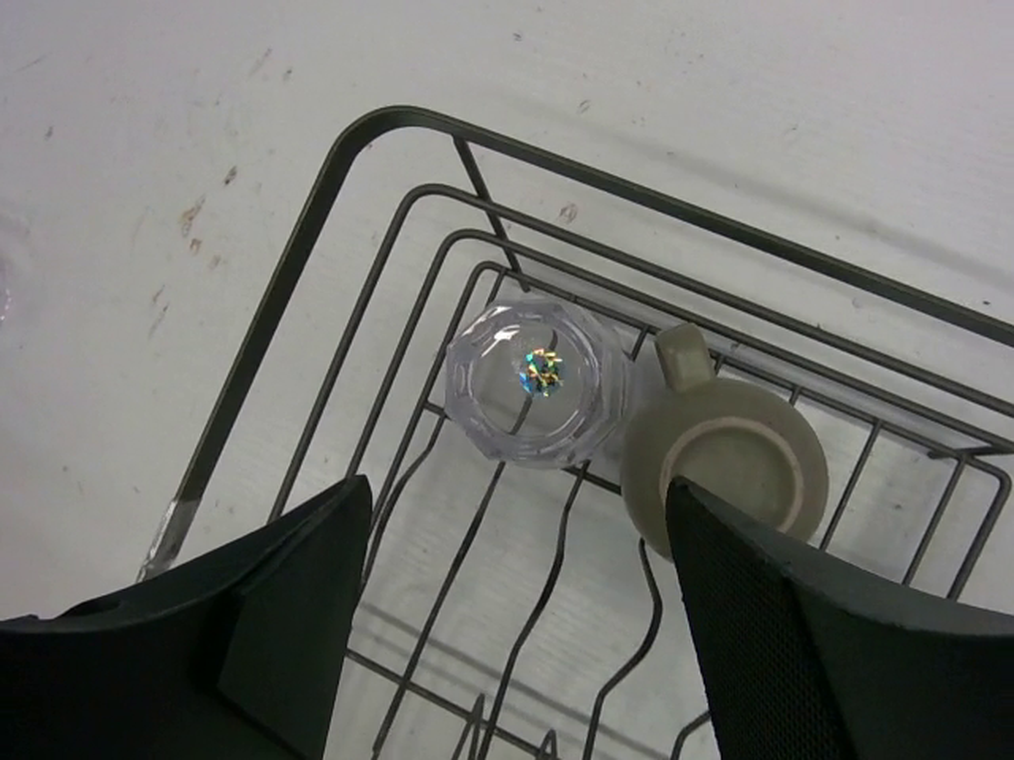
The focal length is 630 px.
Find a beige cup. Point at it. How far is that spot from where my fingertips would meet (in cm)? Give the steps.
Where the fingertips would meet: at (513, 465), depth ≈ 14.9 cm
Beige cup: at (723, 434), depth ≈ 18.2 cm
Ahead = object depth − fingertip depth = 18.2 − 14.9 = 3.3 cm
Right of the fingertips ≈ 6.1 cm
Down from the fingertips ≈ -0.5 cm
Distance = √(ahead² + right² + down²) = √(3.3² + 6.1² + (-0.5)²) = 7.0 cm
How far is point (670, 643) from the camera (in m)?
0.259
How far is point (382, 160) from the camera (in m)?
0.280
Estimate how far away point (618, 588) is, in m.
0.262
